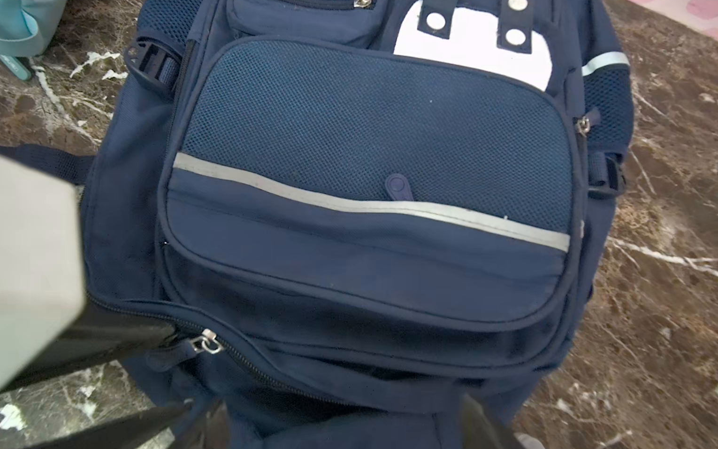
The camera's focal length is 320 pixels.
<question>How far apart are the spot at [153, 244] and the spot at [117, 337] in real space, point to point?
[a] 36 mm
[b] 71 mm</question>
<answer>[b]</answer>
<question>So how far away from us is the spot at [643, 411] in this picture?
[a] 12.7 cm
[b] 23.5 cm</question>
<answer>[b]</answer>
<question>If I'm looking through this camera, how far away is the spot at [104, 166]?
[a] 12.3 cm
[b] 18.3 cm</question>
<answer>[b]</answer>
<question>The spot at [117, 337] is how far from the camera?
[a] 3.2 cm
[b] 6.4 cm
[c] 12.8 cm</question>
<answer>[c]</answer>
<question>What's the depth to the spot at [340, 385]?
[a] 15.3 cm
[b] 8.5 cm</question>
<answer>[a]</answer>
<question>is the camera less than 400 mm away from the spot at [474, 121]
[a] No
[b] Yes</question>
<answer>[b]</answer>
